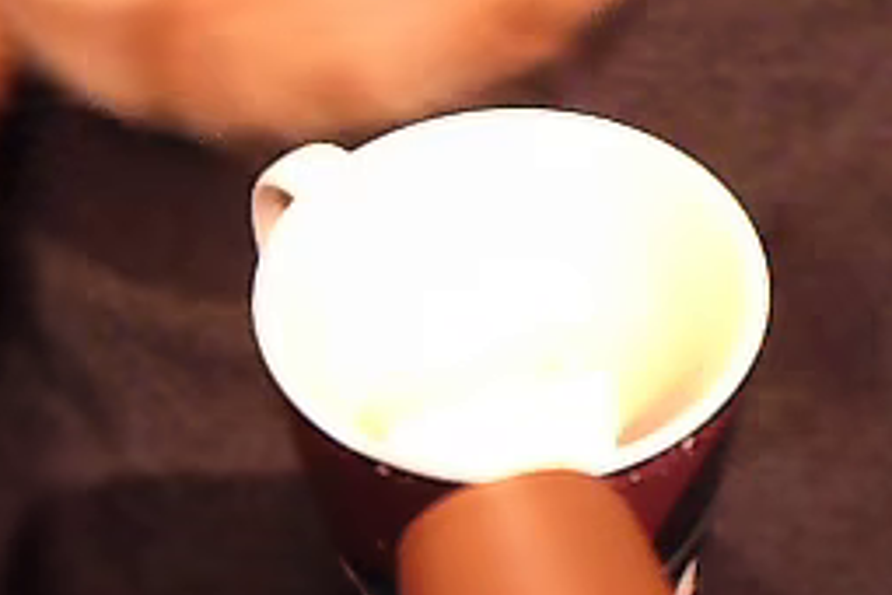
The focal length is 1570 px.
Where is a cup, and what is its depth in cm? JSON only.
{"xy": [501, 292], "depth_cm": 29.2}
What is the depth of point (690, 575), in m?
0.291
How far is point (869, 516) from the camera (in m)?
0.313
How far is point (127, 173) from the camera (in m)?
0.376
